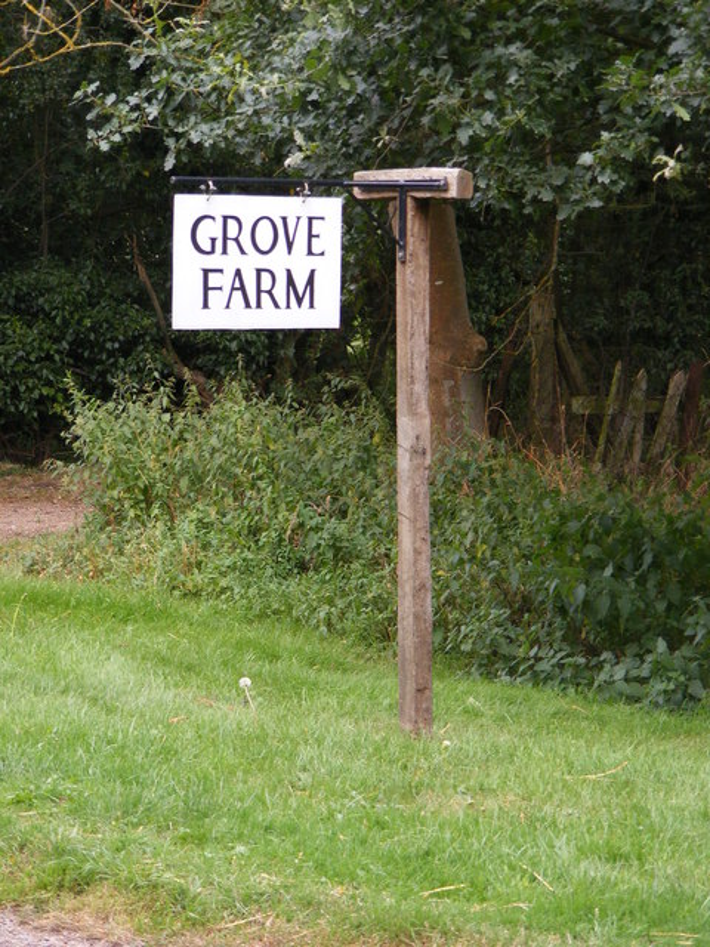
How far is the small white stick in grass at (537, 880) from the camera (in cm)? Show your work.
Edges: (519, 863), (553, 893)
Actual size: about 14.9 cm
Size in pixels = sqrt((553 - 519)^2 + (893 - 863)^2) = 45 px
Focal length: about 2690 px
Depth = focal length * actual size / size in pixels = 2690 * 14.9 / 45 = 890.7 cm
